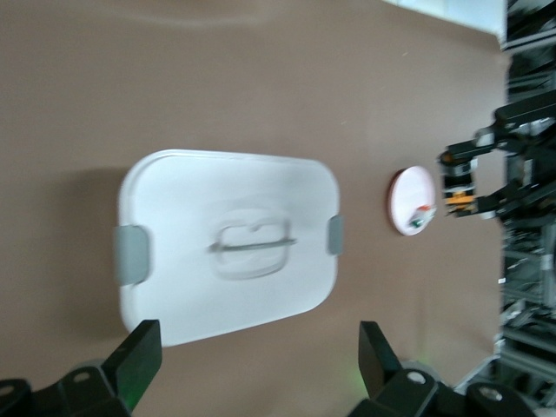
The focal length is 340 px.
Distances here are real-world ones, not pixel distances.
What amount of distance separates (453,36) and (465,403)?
1.142 meters

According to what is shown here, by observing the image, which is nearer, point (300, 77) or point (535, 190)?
point (535, 190)

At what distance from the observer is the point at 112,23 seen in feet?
1.552

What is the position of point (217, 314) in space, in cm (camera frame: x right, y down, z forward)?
(-8.2, 13.3, 43.7)

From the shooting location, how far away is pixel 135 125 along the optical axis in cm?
50.2

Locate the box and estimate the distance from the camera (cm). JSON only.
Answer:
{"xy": [191, 200], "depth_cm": 40.5}

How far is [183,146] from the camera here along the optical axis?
54.6 cm

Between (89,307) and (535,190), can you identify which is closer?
(535,190)

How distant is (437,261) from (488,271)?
0.371 metres

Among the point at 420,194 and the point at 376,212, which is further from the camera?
the point at 420,194

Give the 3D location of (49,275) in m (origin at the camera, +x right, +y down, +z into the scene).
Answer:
(-0.315, 0.087, 0.455)

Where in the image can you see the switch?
(459, 186)

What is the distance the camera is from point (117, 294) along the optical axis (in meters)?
0.506

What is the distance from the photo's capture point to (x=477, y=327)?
122.3cm

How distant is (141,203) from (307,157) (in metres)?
0.402

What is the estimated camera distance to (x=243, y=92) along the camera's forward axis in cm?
60.0

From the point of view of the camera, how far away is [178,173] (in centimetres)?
39.2

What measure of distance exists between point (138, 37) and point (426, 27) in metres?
0.761

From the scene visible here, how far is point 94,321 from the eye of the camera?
49.1cm
